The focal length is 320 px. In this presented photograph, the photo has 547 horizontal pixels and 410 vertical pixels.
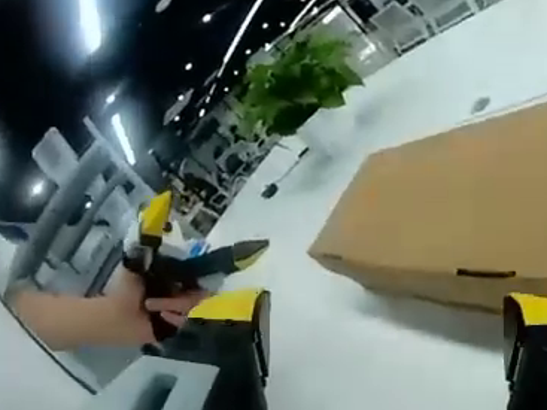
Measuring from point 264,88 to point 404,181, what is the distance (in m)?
0.556

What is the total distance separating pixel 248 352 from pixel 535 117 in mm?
241

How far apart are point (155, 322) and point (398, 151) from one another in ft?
1.178

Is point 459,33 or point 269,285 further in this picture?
point 459,33

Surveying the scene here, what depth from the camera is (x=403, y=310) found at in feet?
0.978

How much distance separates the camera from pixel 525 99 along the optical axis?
1.012ft

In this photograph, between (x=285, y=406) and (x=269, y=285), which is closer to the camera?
(x=285, y=406)

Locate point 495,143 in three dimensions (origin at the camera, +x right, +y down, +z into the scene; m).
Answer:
(0.168, -0.044, 0.194)

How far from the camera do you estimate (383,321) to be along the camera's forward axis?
0.313 metres

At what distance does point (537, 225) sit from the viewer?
0.408 ft

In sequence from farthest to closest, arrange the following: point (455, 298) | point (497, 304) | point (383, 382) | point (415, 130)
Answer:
point (415, 130)
point (383, 382)
point (455, 298)
point (497, 304)

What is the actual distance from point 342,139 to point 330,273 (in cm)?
44.7

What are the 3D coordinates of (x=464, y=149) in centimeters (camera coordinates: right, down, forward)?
(15.9, -4.4, 22.6)

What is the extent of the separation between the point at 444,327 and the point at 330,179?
1.751 ft

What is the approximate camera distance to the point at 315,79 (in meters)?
0.706

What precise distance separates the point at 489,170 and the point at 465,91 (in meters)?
0.387

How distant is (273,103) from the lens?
0.732m

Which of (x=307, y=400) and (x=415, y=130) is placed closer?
(x=307, y=400)

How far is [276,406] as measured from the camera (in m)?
0.359

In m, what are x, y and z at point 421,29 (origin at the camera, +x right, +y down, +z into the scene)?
(1.353, -1.717, 2.457)

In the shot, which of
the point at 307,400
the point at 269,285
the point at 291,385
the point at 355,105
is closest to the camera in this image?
the point at 307,400

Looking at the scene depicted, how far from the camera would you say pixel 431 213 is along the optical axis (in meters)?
0.216

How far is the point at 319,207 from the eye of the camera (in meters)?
0.680
